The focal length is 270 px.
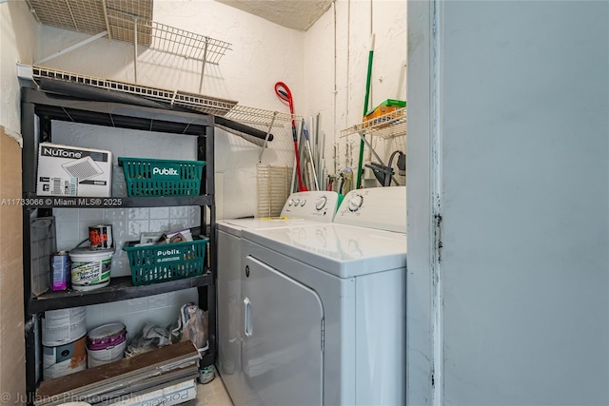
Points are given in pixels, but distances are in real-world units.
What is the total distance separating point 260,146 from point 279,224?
1027 millimetres

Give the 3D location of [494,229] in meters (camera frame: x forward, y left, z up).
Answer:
(0.57, -0.41, -0.06)

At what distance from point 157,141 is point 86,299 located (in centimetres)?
113

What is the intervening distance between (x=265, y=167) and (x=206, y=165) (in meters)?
0.66

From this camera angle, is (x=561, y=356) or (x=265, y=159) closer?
(x=561, y=356)

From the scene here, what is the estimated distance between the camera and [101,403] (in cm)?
130

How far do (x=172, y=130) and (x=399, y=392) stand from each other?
204 cm

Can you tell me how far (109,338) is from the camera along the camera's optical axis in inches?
64.6

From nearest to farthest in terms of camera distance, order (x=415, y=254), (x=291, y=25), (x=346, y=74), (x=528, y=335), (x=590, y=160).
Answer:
(x=590, y=160)
(x=528, y=335)
(x=415, y=254)
(x=346, y=74)
(x=291, y=25)

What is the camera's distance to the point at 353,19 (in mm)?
2010

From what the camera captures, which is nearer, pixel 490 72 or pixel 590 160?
pixel 590 160

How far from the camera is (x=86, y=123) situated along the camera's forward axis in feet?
5.67

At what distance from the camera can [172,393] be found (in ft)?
4.73

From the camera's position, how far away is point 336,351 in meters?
0.69

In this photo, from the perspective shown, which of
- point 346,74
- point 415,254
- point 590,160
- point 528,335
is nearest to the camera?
point 590,160

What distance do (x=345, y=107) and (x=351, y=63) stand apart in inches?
13.1

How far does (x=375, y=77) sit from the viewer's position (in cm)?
180

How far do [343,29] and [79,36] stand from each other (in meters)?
1.86

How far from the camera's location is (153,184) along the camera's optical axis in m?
1.57

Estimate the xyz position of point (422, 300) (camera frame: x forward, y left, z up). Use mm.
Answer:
(708, -316, -262)

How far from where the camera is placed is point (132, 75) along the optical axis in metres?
1.90

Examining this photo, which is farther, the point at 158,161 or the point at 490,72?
the point at 158,161

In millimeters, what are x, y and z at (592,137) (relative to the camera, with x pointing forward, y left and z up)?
(435, -472, 108)
